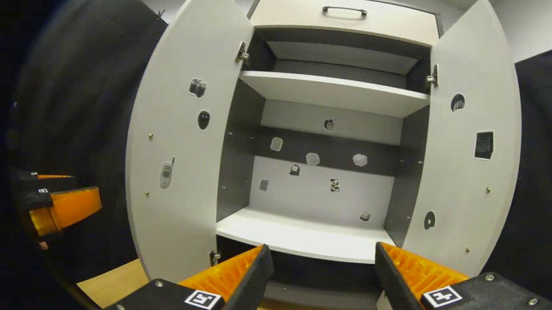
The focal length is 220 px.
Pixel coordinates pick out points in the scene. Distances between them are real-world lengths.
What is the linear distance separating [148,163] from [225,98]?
0.797 feet

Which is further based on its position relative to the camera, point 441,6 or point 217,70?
point 441,6

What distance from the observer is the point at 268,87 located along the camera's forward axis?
0.560 m

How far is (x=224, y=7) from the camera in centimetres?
31.3

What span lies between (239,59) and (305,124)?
1.137 feet

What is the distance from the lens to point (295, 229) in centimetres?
56.8

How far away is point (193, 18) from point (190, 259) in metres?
0.500

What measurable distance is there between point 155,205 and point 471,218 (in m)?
0.455

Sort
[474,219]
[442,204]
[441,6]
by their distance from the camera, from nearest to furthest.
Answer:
1. [474,219]
2. [442,204]
3. [441,6]

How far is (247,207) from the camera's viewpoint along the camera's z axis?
28.10 inches

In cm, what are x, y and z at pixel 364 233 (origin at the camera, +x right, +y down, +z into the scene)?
(25.4, 27.3, 55.9)

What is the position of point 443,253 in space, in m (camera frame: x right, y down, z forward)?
(0.250, 0.185, 0.222)

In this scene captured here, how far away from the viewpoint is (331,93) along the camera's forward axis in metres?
0.506

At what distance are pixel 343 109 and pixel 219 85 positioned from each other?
0.429 m

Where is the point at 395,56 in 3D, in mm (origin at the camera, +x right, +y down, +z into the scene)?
(322, -322, 469)

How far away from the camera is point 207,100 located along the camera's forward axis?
37.7 centimetres

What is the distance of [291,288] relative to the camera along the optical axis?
1.624 ft

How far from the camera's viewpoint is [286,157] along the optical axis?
71.3 centimetres

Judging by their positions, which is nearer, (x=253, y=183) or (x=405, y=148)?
(x=405, y=148)

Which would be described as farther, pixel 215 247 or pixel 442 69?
pixel 215 247

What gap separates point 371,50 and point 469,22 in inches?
12.64

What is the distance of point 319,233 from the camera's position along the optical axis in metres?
0.542

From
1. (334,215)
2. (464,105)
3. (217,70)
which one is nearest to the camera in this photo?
(464,105)
